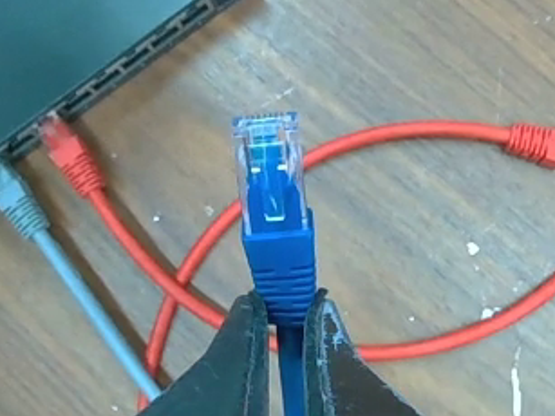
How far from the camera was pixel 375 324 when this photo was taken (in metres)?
0.279

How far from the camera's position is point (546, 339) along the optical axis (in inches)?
10.69

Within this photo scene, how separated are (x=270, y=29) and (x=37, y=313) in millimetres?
152

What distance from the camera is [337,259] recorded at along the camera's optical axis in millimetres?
283

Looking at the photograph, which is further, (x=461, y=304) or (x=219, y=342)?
(x=461, y=304)

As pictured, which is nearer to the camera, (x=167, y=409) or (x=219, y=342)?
(x=167, y=409)

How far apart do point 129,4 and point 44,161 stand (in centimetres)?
7.5

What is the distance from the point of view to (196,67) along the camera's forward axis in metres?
0.297

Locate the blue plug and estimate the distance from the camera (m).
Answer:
[275, 187], 0.126 m

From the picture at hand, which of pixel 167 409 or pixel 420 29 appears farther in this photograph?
pixel 420 29

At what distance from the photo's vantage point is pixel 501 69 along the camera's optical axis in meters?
0.283

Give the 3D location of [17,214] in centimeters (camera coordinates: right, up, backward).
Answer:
(-10.3, -0.3, -28.2)

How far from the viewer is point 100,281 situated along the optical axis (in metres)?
0.293

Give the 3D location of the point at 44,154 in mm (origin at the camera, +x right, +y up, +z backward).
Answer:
(-98, 22, -300)

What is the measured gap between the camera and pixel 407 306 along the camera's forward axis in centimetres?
27.9

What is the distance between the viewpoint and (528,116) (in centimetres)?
28.0

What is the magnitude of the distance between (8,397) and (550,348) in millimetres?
219

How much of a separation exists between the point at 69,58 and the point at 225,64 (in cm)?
6.2
